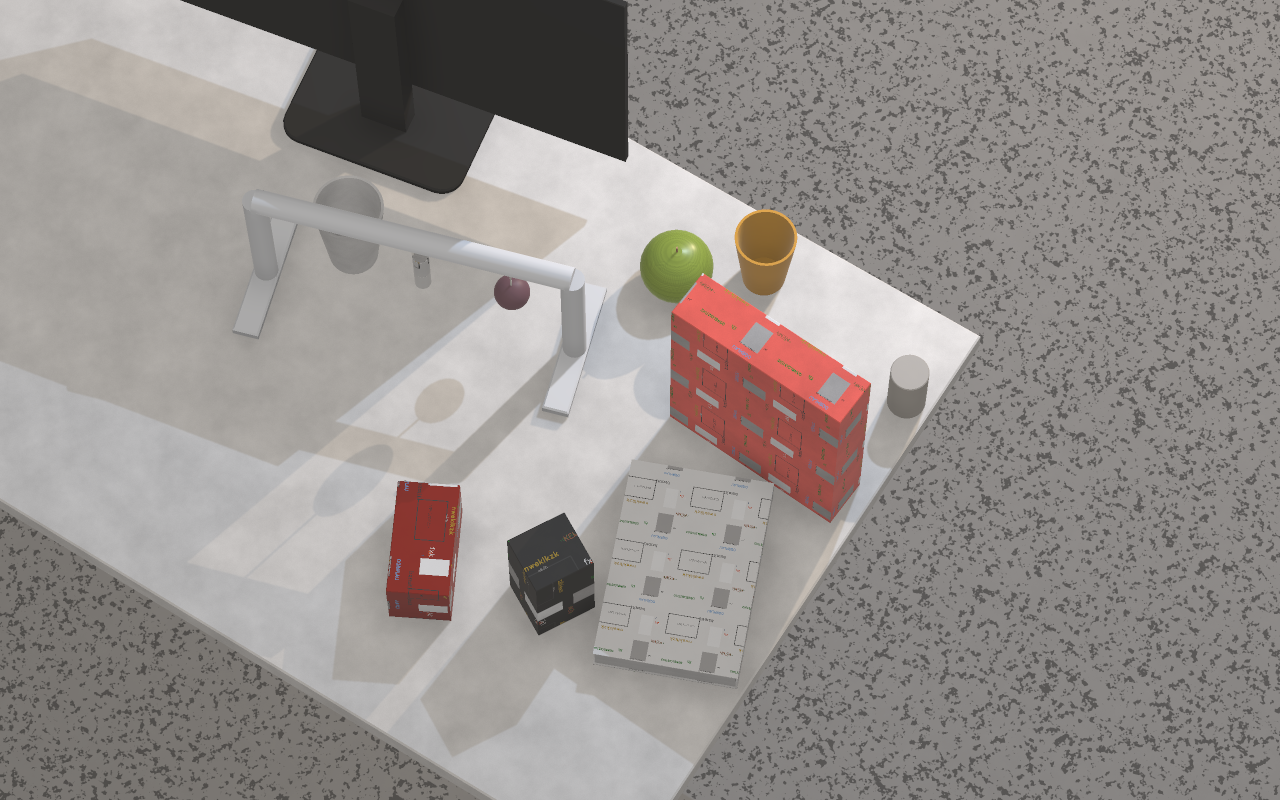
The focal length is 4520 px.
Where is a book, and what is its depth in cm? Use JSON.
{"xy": [683, 574], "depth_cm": 488.1}
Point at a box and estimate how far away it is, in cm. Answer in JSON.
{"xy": [767, 397], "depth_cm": 476.3}
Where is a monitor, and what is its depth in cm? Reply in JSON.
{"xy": [448, 77], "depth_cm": 501.9}
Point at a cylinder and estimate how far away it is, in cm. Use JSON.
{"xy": [908, 386], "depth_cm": 492.2}
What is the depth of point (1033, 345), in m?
5.808
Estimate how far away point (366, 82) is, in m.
5.049
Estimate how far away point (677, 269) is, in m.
4.986
